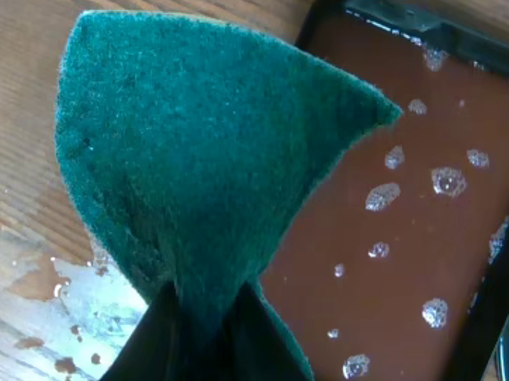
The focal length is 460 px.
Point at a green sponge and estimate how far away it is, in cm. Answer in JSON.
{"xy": [210, 121], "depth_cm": 8.8}
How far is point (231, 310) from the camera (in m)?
0.08
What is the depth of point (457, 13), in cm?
32.5
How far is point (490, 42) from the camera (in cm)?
28.7
